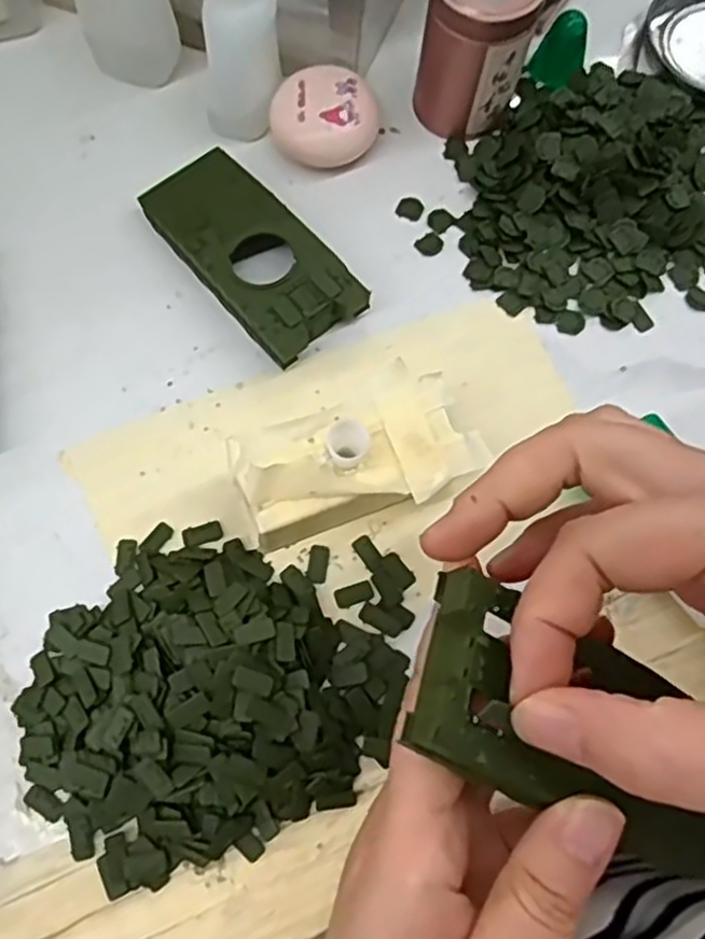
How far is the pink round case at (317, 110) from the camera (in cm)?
33.5
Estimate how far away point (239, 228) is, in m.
0.304
